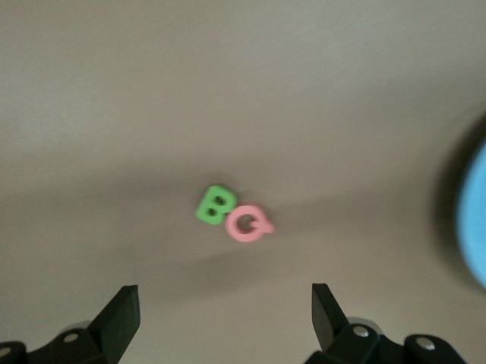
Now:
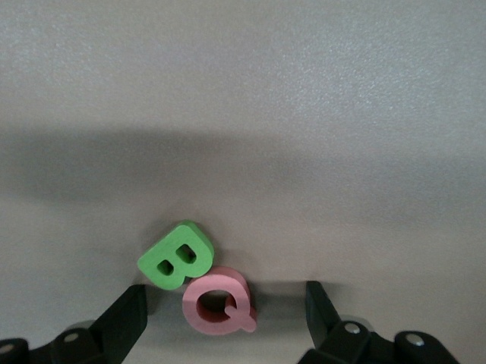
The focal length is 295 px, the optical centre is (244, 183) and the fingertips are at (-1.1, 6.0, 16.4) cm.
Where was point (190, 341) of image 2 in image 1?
[234, 254]
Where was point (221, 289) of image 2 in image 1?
[245, 213]
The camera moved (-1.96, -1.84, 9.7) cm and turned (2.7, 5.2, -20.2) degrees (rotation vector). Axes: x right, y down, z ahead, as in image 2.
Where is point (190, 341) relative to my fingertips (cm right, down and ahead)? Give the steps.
Match in image 1: (234, 254)
Lens distortion: small
Without the rotation = (234, 254) rotated by (-2.7, -5.2, 20.2) degrees = (180, 257)
Parallax in y = 257 - 341 = -84 px
Pixels from centre = 257 - 183 = 74 px
Depth = (focal length · move down - pixels from centre · move ahead) / parallax = (295 · (-1.84) - 74 · 9.7) / (-84) = (-542.8 - 717.8) / (-84) = -1260.6 / (-84) = 15.0 cm
Right of the camera ≈ -2.8 cm
Down from the camera ≈ 8.2 cm
From the fingertips = (right, down, depth) - fingertips = (-2.8, 8.2, 15.0) - (-1.1, 6.0, 16.4) = (-1.7, 2.2, -1.4) cm
Between the fingers? no
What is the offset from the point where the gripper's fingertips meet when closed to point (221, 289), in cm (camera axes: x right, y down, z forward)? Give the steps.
Match in image 1: (245, 213)
Lens distortion: small
Without the rotation = (245, 213) rotated by (-2.7, -5.2, 20.2) degrees = (206, 221)
Parallax in y = 221 - 289 = -68 px
Pixels from centre = 221 - 183 = 38 px
Depth = (focal length · move down - pixels from centre · move ahead) / parallax = (295 · (-1.84) - 38 · 9.7) / (-68) = (-542.8 - 368.6) / (-68) = -911.4 / (-68) = 13.4 cm
Right of the camera = (x - centre x) · depth / focal length = (221 - 244) · 13.4 / 295 = -1.0 cm
Down from the camera = (y - centre y) · depth / focal length = (289 - 183) · 13.4 / 295 = 4.8 cm
From the fingertips = (right, down, depth) - fingertips = (-1.0, 4.8, 13.4) - (-1.1, 6.0, 16.4) = (0.1, -1.2, -3.0) cm
Between the fingers? maybe
